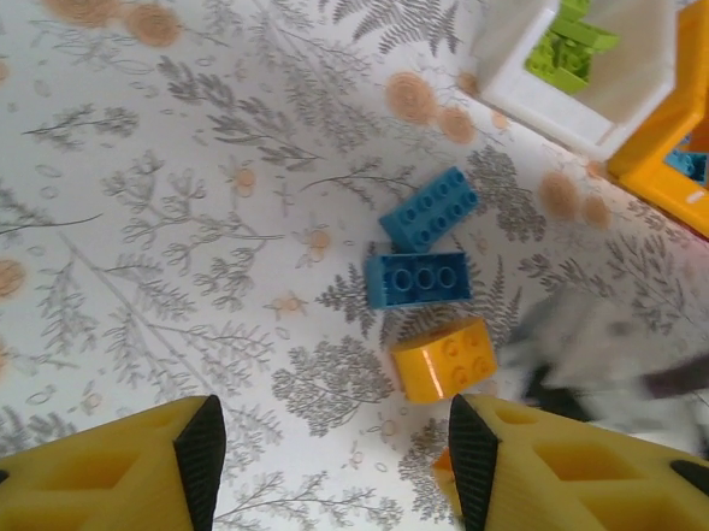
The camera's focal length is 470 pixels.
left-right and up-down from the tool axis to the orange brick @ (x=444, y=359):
6 centimeters right, 10 centimeters down
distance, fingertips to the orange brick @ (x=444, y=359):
18 centimeters
